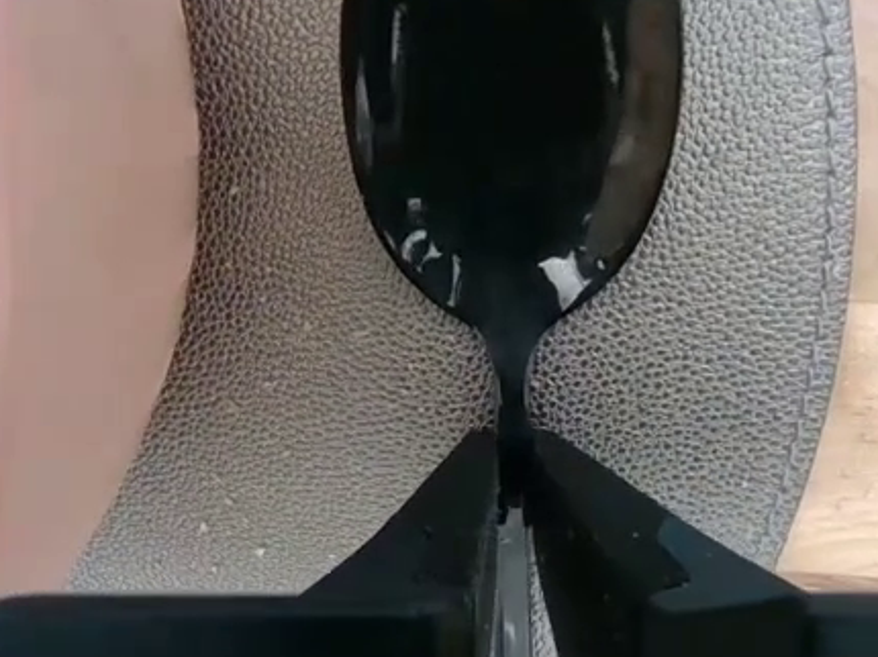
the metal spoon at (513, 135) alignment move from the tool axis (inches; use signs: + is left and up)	+0.1, +2.0
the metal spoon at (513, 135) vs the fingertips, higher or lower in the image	higher
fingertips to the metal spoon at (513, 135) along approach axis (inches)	0.3
